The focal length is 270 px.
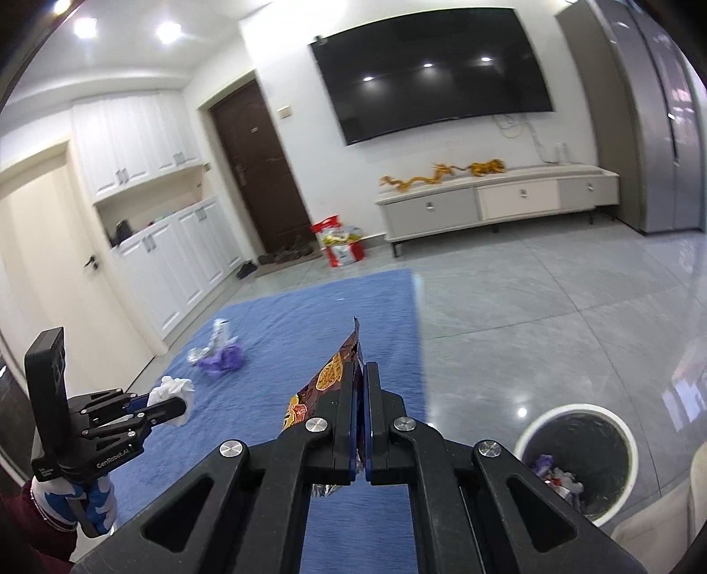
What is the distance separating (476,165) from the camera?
151.6 centimetres

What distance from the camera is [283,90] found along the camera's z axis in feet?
5.107

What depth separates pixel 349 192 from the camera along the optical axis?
1.916 meters

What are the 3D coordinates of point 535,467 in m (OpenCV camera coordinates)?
(0.356, 0.336, 0.386)

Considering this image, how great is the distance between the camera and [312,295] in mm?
582

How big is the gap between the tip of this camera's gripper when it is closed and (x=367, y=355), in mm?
242

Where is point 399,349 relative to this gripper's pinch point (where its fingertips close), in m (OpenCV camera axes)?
(0.052, 0.028, 0.228)

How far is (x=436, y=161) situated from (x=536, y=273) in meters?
1.023

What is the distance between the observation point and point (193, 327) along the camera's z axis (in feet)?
6.710

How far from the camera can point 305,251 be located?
2.549 metres

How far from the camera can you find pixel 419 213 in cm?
162.7

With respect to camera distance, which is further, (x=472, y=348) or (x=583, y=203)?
(x=583, y=203)

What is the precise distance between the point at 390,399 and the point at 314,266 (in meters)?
2.224

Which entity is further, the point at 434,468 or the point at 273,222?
the point at 273,222

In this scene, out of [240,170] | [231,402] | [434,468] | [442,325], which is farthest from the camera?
[240,170]

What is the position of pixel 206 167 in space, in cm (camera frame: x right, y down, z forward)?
(-167.6, -146.2, 240.0)

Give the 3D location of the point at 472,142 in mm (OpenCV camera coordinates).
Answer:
(777, -1084, 1527)

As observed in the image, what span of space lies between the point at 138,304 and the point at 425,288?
6.784ft

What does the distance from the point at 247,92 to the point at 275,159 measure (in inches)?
35.21

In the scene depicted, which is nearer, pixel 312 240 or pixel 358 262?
pixel 358 262

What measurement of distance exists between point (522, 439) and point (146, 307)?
2.362 m

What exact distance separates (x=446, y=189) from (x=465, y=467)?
1700 mm

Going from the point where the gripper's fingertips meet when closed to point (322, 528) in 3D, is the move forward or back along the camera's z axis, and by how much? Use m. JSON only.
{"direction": "forward", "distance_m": 0.050}

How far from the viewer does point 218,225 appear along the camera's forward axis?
8.509 ft

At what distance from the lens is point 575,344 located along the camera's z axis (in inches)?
28.63

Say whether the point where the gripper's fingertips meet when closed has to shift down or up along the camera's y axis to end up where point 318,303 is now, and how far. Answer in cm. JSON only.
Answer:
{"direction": "up", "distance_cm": 3.1}

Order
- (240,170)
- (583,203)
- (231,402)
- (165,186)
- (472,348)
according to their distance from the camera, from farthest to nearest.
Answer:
1. (240,170)
2. (165,186)
3. (583,203)
4. (472,348)
5. (231,402)
